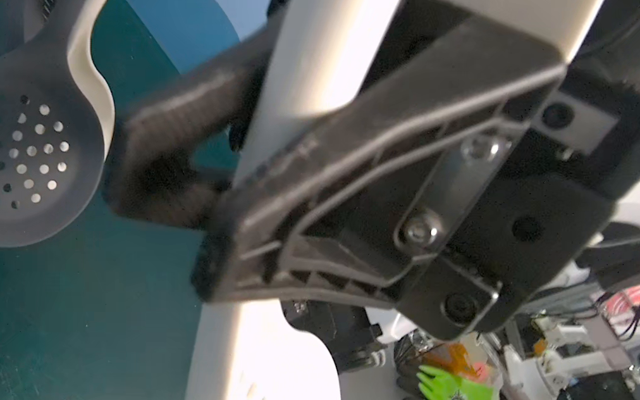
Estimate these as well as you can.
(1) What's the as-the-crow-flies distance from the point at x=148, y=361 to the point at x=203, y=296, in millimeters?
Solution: around 384 mm
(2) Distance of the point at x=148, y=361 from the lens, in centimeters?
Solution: around 38.7 cm
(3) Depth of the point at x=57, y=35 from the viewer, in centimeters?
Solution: around 20.2 cm
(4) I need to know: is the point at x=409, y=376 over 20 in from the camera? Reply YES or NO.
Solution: YES
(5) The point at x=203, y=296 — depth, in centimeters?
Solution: around 6.0 cm
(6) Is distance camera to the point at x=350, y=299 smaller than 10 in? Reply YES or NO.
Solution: YES
